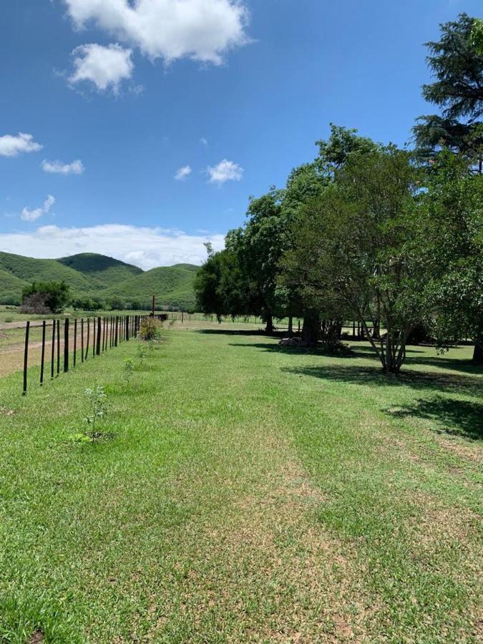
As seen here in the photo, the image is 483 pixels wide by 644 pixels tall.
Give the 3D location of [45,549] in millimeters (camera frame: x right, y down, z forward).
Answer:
(-1346, 1560, 2768)

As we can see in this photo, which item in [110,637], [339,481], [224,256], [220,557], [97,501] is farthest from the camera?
[224,256]

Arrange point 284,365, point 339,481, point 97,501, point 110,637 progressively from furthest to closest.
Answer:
point 284,365 → point 339,481 → point 97,501 → point 110,637

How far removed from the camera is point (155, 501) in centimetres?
353

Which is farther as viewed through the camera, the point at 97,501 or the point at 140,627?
the point at 97,501

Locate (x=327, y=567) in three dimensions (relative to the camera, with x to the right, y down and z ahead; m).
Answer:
(0.58, 1.65, 2.72)

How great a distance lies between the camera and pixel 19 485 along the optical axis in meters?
3.71

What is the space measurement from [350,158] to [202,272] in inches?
889

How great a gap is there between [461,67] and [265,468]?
1891 cm

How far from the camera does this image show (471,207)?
7.24 metres

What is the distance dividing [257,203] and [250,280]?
6350 millimetres

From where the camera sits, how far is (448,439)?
5934mm

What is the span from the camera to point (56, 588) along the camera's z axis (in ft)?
7.85

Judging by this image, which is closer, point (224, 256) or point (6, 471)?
point (6, 471)

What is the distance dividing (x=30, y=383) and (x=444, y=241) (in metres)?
8.65

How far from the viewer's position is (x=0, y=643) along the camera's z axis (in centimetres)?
201

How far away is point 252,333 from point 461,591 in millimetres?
32793

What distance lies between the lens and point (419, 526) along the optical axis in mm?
3318

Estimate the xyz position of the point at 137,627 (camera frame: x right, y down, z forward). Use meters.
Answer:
(-0.56, 1.64, 2.17)

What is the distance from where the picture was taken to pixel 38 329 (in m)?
29.2

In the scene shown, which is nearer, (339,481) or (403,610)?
(403,610)

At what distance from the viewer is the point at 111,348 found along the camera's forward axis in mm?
16500

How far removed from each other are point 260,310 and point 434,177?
961 inches
